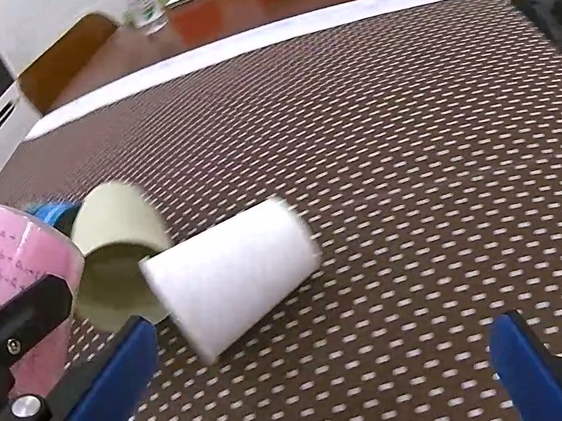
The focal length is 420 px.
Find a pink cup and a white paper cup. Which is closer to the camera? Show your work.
Pink cup: pixel (7, 250), depth: about 12.6 cm
White paper cup: pixel (224, 278), depth: about 21.6 cm
Compare the depths: 12.6 < 21.6
Answer: pink cup
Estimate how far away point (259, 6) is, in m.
0.702
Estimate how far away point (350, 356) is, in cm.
22.3
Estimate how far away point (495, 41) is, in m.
0.406
